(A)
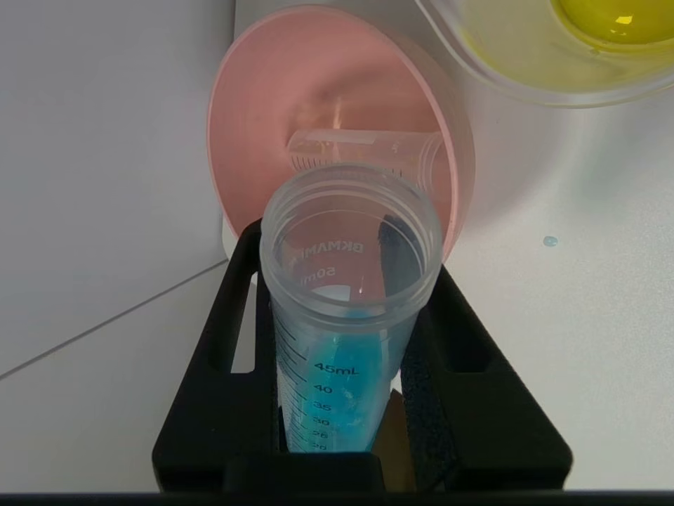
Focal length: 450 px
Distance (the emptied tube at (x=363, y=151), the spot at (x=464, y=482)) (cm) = 18.2
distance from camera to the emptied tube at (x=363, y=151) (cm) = 22.8
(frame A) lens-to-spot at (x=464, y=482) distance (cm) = 6.6
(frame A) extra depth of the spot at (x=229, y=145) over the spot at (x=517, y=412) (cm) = 18.7
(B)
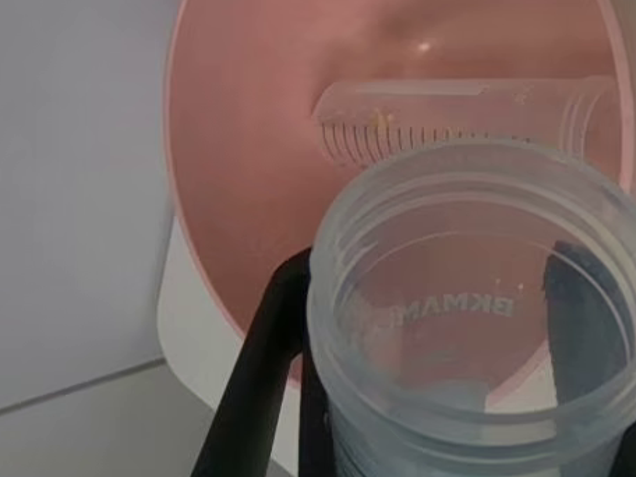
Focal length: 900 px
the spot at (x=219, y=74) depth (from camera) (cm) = 28.4
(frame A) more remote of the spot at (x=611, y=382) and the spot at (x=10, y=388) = spot at (x=10, y=388)
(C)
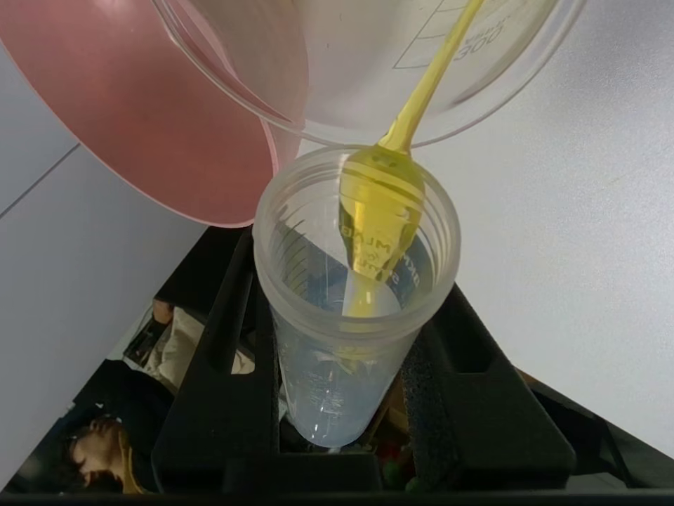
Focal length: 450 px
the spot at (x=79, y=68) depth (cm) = 22.0
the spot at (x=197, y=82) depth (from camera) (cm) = 24.8
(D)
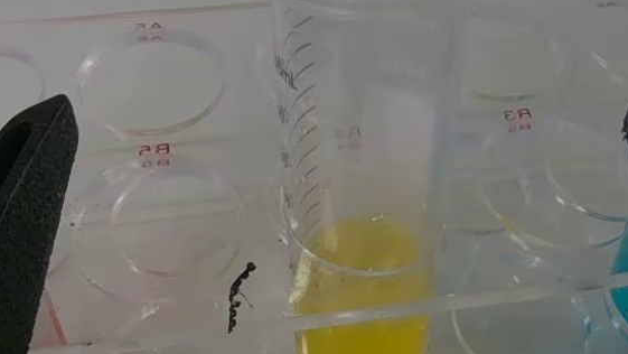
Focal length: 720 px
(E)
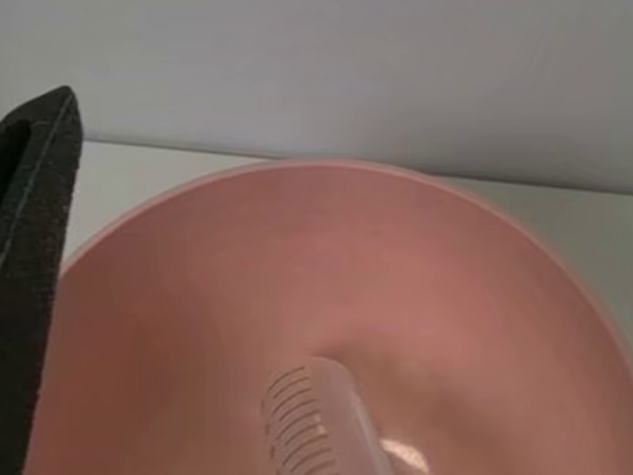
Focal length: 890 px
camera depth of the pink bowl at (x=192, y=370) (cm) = 26.8
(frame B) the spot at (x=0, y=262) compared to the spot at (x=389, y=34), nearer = spot at (x=389, y=34)
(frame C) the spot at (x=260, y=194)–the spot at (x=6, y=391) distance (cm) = 42.6
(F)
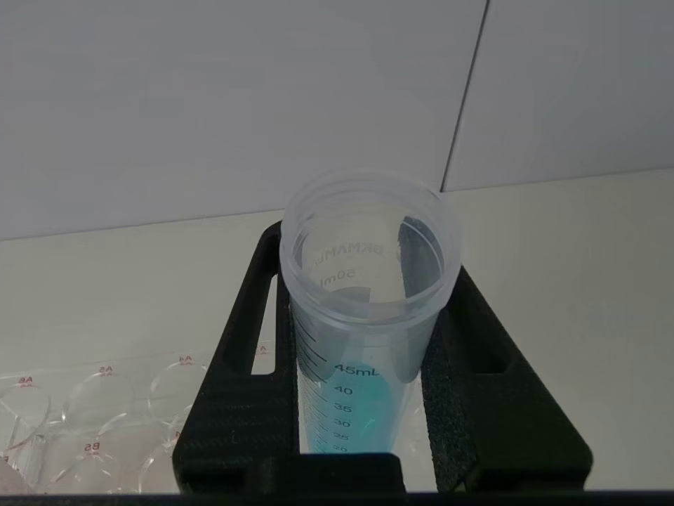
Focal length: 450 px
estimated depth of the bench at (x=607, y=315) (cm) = 34.3
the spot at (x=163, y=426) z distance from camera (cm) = 26.8
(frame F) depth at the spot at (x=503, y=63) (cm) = 34.1
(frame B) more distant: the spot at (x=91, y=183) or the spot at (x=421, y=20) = spot at (x=91, y=183)
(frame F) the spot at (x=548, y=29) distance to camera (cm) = 32.7
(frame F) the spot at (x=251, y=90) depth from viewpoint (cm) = 31.7
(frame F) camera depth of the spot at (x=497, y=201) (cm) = 42.4
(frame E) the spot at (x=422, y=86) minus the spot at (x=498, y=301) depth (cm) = 6.4
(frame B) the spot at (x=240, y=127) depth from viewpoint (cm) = 29.2
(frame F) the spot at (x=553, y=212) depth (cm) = 41.8
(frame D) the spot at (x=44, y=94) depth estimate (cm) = 24.7
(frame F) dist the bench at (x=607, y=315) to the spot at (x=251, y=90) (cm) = 30.8
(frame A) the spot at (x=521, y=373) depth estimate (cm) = 28.7
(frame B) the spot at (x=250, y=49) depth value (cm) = 28.6
